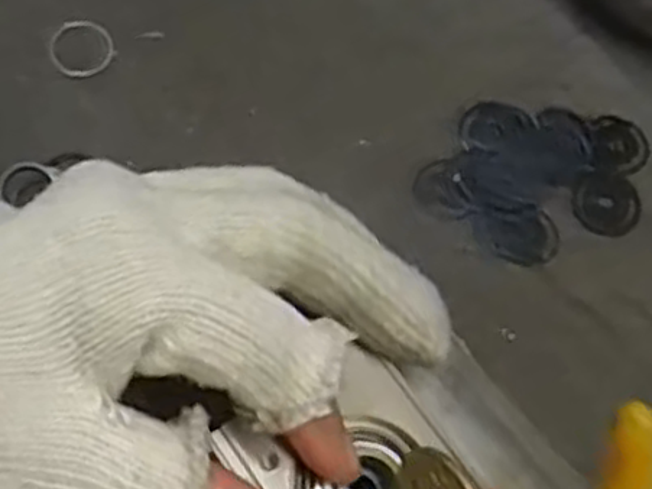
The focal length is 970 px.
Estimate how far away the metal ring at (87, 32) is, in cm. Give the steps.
Opposite edges: (47, 50), (116, 51)
Physical size ≈ 2.5 cm
Size in pixels = √((116 - 47)² + (51 - 50)²) = 69 px
Depth = focal length · physical size / size in pixels = 970 · 2.5 / 69 = 35.1 cm
